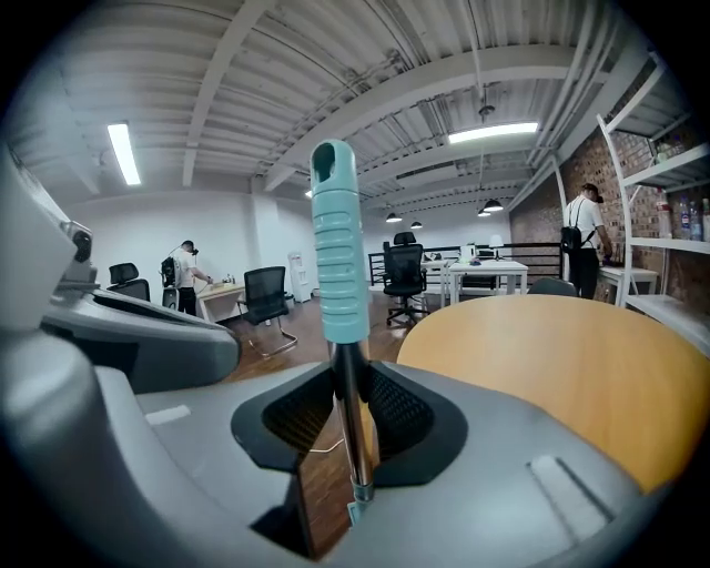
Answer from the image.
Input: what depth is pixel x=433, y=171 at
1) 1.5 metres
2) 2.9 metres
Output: 2) 2.9 metres
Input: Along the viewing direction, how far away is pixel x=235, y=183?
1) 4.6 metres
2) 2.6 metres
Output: 2) 2.6 metres
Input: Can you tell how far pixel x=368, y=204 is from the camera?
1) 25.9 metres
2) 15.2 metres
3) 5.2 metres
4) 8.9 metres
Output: 3) 5.2 metres
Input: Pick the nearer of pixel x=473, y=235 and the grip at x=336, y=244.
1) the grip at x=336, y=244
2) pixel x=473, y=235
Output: 1) the grip at x=336, y=244
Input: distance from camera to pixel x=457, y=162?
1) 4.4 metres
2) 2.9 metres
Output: 2) 2.9 metres
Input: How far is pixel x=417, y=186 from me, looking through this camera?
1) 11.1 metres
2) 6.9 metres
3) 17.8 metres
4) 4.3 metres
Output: 4) 4.3 metres
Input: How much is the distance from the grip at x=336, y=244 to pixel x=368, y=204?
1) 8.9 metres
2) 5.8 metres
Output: 2) 5.8 metres
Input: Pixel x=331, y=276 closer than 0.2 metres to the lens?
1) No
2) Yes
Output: 2) Yes
